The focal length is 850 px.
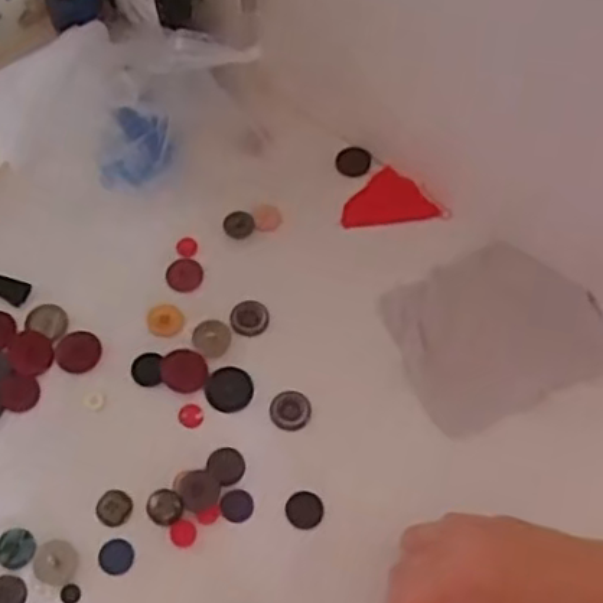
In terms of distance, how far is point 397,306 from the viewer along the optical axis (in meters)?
0.547

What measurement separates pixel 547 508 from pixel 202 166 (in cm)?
30.7

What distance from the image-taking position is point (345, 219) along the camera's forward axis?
57.9cm

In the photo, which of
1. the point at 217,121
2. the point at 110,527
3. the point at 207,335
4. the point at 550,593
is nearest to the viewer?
the point at 550,593

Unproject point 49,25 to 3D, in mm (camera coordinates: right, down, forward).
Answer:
(-193, -212, 645)

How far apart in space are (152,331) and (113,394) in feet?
0.157

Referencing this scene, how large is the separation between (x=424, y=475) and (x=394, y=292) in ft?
0.395

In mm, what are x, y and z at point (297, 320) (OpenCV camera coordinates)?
(-3, 12, 542)

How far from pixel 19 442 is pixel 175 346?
0.110 meters

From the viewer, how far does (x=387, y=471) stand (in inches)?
19.55

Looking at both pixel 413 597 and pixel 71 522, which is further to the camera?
pixel 71 522

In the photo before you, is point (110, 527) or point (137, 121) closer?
point (110, 527)

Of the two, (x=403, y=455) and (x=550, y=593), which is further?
(x=403, y=455)

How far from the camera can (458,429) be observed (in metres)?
0.506

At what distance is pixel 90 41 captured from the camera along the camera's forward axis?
0.598 meters

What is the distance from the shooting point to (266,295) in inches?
21.57

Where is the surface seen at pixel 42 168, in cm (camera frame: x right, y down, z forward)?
(-17.8, -9.1, 57.5)

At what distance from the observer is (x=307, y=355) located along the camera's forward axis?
1.730 feet

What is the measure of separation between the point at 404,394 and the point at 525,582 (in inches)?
5.93

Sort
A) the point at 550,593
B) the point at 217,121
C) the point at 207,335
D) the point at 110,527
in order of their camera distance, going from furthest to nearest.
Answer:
the point at 217,121, the point at 207,335, the point at 110,527, the point at 550,593

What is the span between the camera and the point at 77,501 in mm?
478

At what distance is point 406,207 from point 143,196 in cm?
17.8

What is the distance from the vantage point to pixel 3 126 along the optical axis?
0.574m
